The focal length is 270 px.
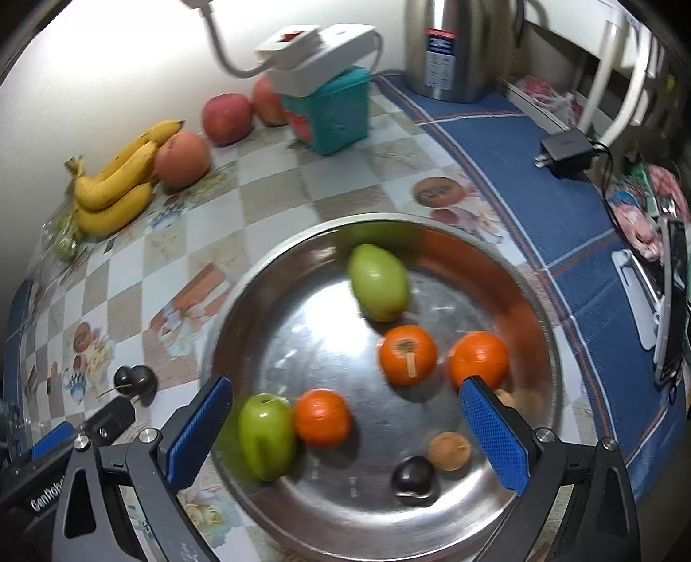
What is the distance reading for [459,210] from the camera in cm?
22.2

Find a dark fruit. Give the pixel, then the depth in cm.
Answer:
(414, 477), 12.3 cm

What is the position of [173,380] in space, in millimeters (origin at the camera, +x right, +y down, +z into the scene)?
(-144, 80, 183)

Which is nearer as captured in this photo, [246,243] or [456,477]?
[456,477]

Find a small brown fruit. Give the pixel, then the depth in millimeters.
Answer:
(450,451), 127 millimeters

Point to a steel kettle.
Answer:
(452, 44)

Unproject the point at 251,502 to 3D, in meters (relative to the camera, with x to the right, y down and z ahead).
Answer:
(-0.056, 0.130, 0.114)

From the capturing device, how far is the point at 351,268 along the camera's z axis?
0.178m

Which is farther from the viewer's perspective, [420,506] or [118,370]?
[118,370]

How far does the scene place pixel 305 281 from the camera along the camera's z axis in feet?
0.644

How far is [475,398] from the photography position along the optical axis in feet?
0.289

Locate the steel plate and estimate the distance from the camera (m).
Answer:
[275, 346], 0.186 m

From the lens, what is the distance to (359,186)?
24.4 cm

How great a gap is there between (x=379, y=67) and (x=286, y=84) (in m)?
0.287

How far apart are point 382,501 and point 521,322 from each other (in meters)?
0.152

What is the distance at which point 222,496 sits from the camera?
140 mm

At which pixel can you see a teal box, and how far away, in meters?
(341,113), 0.232 meters

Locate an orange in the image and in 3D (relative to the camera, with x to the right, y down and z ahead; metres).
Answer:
(322, 418), at (-0.013, 0.074, 0.134)

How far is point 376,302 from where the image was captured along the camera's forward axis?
0.165 meters

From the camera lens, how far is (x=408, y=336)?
151 millimetres

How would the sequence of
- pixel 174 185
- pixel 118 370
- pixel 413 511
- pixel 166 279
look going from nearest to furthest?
pixel 413 511, pixel 118 370, pixel 166 279, pixel 174 185

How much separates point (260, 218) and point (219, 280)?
0.068 m

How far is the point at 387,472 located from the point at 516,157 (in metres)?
0.344
